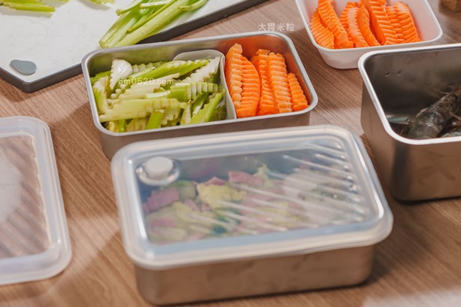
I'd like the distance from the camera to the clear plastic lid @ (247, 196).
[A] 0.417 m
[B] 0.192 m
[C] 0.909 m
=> [C] 0.909 m
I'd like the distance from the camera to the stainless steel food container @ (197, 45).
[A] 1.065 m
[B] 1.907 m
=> [A] 1.065 m
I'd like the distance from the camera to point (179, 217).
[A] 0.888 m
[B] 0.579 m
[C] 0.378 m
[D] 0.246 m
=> [A] 0.888 m
